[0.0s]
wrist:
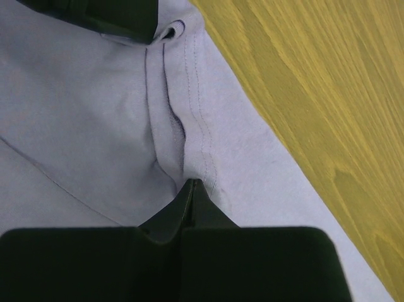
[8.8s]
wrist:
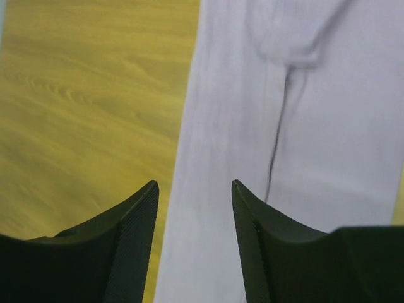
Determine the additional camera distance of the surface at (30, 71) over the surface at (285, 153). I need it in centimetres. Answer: Approximately 21.0 centimeters.
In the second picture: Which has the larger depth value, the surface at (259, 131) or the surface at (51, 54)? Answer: The farther one is the surface at (51, 54).
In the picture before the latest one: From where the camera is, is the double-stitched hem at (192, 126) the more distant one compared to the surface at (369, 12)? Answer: No.
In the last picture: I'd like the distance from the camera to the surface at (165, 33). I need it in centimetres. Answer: Depth: 32.0 centimeters.
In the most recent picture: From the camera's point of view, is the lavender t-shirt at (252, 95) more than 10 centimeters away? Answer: Yes.
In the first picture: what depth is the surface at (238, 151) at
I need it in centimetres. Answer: 18.5 centimeters.
